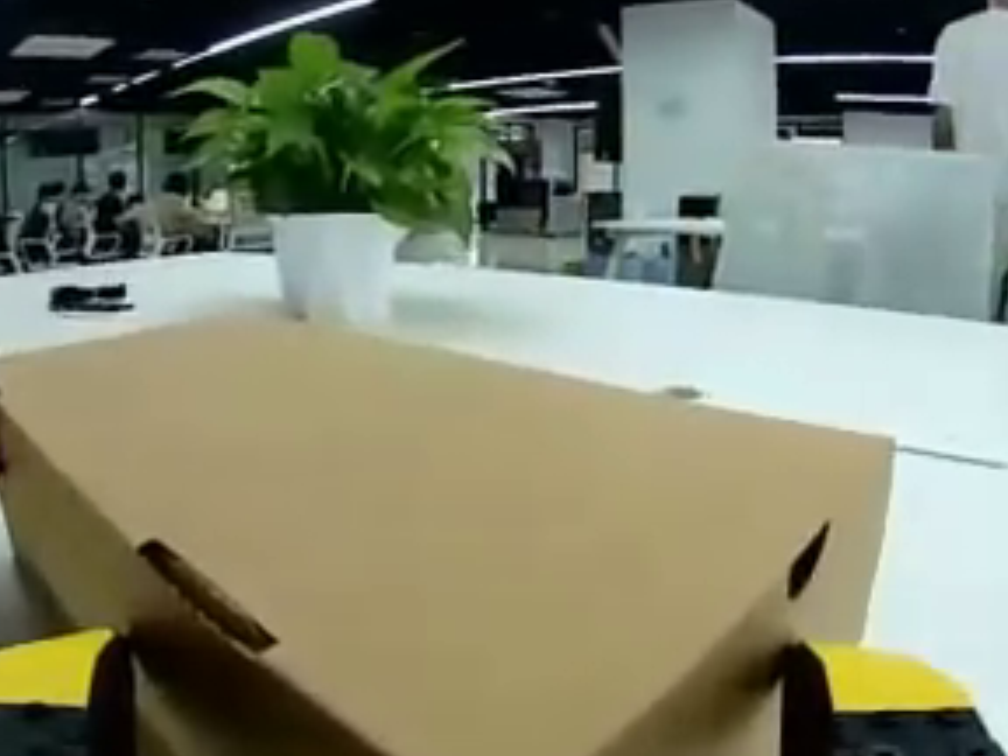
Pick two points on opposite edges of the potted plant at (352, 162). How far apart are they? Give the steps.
True size ≈ 25.6 cm
Edge pixels: (269, 212), (462, 98)
Size in the image = √((462 − 269)² + (212 − 98)²) = 224 px
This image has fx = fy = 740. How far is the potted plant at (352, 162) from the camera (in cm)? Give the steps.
Depth = focal length × true size / size in the image = 740 × 25.6 / 224 = 84.6 cm
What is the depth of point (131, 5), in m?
4.925
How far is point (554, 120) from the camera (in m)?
5.353
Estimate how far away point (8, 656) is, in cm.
8.7
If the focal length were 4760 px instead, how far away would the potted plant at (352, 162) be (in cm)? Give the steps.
Depth = focal length × true size / size in the image = 4760 × 25.6 / 224 = 544.0 cm
